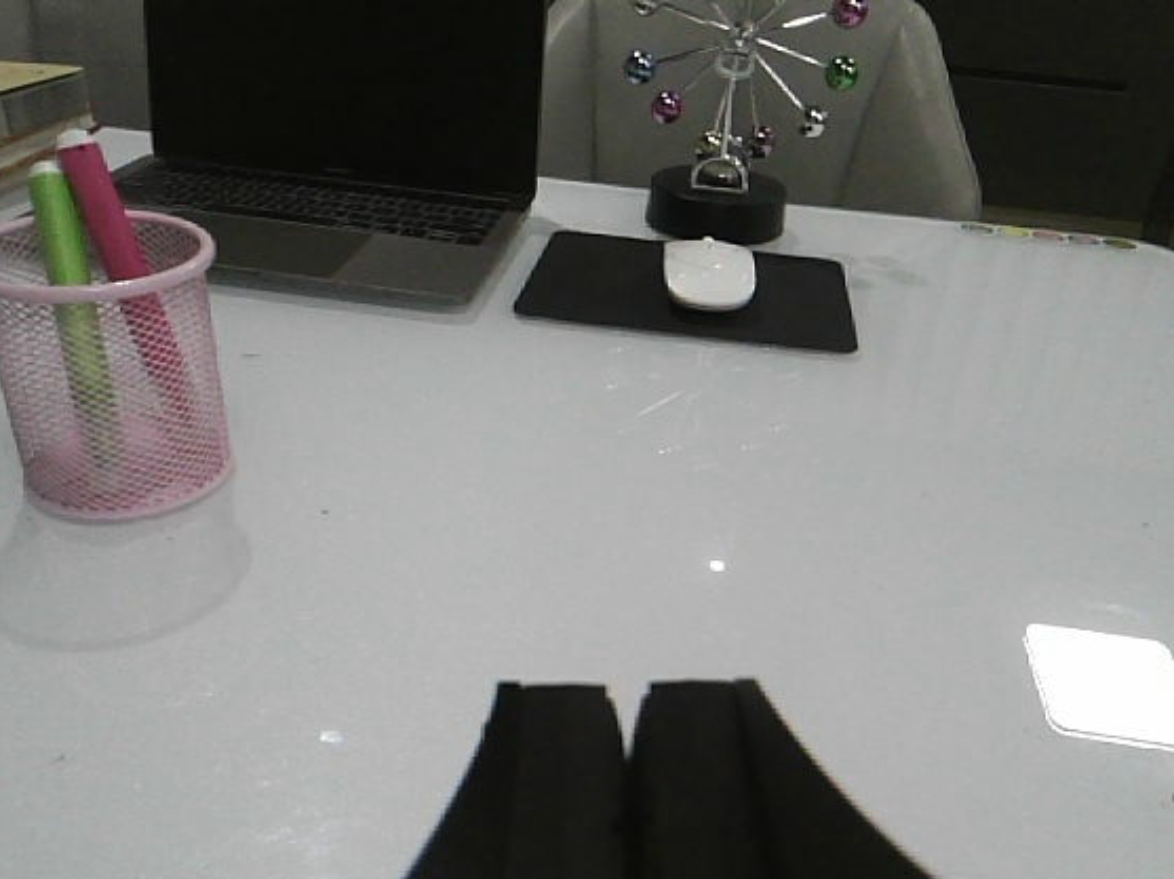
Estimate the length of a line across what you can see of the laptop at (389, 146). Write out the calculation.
Actual span ≈ 29.6 cm
Edges: (152, 133), (535, 155)
Span in pixels = √((535 - 152)² + (155 - 133)²) = 384 px
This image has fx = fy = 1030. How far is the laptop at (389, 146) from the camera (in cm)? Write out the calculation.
Depth = focal length · actual span / span in pixels = 1030 · 29.6 / 384 = 79.4 cm
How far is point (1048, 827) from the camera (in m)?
0.32
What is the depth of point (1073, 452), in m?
0.53
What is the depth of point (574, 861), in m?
0.09
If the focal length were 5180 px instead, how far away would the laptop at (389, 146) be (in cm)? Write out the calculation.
Depth = focal length · actual span / span in pixels = 5180 · 29.6 / 384 = 399.3 cm
